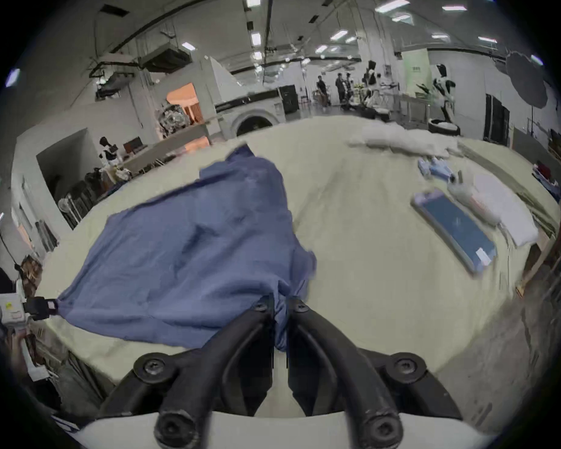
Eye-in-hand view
Let me know the depth of pixel (221,119). (Unit: cm)
126.7
What's the straight distance from pixel (272,116) over to pixel (234,116)? (Unit: cm)
33.6
what depth is pixel (359,154) at
(Unit: cm)
38.5
Next: pixel (168,175) or pixel (161,198), which is closer to the camera?
pixel (161,198)
Range to pixel (212,238)? (Unit: cm)
24.4
